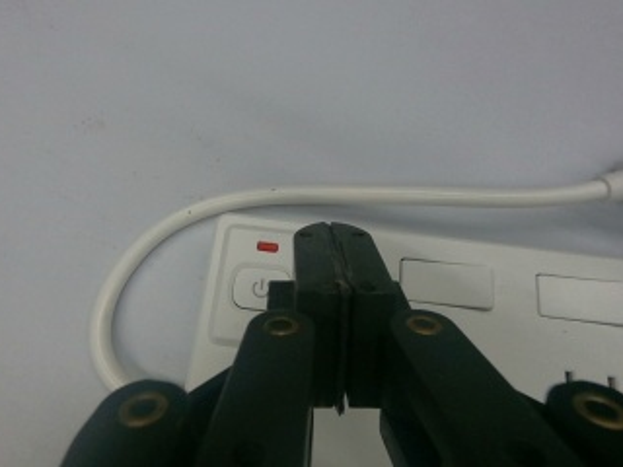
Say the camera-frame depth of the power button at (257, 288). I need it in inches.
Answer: It's about 5.2 inches away.
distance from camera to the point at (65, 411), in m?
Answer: The camera is 0.142 meters from the point at (65, 411).
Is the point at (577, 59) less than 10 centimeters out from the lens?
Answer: no
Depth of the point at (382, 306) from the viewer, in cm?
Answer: Around 7.5 centimeters.
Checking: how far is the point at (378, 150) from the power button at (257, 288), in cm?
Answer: Roughly 8.4 centimeters in a straight line.
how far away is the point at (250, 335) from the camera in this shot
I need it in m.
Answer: Maybe 0.068 meters.
